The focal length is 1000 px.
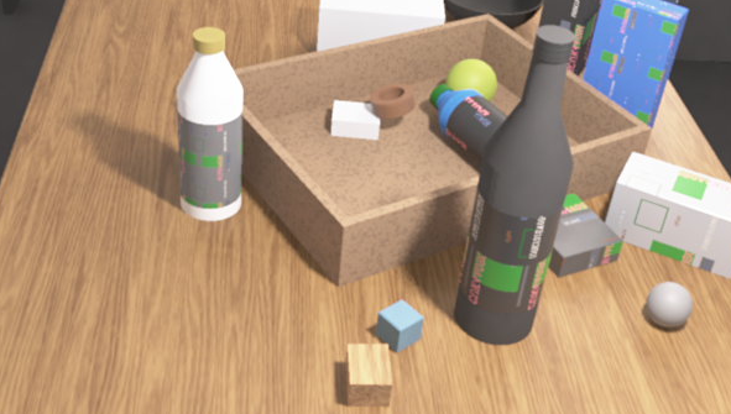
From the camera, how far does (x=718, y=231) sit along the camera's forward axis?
1.001 meters

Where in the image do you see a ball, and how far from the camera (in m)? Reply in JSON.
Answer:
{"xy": [669, 304], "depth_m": 0.932}

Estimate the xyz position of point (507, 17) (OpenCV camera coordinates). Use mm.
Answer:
(196, -260, 1367)

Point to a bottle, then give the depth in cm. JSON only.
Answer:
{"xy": [518, 203], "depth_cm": 82.1}

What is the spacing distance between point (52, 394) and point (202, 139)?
0.280 meters

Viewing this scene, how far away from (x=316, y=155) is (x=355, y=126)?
6.2 cm

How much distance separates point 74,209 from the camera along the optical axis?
1.026m

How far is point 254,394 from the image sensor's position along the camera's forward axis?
84.9 cm

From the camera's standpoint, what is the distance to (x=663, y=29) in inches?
44.71

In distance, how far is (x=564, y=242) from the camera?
3.295 ft

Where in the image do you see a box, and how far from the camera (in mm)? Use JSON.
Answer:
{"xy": [682, 214], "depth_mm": 1009}

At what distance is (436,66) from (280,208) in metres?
0.358

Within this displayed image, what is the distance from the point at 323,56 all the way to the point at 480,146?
220 millimetres

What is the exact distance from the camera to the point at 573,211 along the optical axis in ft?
3.436

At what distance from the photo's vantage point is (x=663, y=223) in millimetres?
1024

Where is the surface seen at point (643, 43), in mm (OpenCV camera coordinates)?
(325, -191, 1158)

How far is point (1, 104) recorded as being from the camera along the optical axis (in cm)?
270.3
